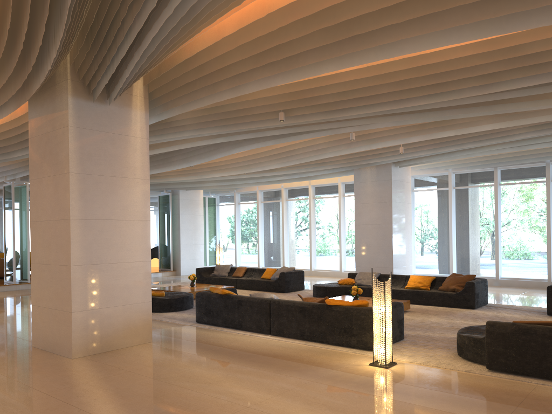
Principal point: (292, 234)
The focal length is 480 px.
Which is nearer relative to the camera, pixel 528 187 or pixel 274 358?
pixel 274 358

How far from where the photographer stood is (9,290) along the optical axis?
14.9 meters

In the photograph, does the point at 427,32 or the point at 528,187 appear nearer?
the point at 427,32

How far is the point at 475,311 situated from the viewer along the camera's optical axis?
9.65 m

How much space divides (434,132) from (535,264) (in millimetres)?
6556

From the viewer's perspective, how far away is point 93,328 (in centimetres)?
664

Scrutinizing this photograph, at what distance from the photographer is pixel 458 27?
4.76m

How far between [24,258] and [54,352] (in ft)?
33.7

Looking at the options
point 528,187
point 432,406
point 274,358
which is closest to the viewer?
point 432,406

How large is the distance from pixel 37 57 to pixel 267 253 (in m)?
14.7

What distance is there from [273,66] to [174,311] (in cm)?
613

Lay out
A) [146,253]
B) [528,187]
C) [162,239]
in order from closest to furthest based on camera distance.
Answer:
[146,253]
[528,187]
[162,239]

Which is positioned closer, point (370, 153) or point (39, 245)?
point (39, 245)

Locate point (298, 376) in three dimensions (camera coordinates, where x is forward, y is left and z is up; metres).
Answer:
(5.47, -0.07, -1.62)

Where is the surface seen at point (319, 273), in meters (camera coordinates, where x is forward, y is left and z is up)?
(18.19, -1.02, -1.46)

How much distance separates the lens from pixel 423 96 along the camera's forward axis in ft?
23.0

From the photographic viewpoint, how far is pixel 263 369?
18.9 ft

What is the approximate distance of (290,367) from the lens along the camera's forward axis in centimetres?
585

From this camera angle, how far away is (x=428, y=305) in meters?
10.4

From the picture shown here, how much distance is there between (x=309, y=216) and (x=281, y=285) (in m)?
5.84

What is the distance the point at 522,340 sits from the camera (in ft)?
17.2

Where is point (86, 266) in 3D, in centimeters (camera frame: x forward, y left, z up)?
(657, 283, -43)

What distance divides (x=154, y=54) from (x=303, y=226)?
13.7 m
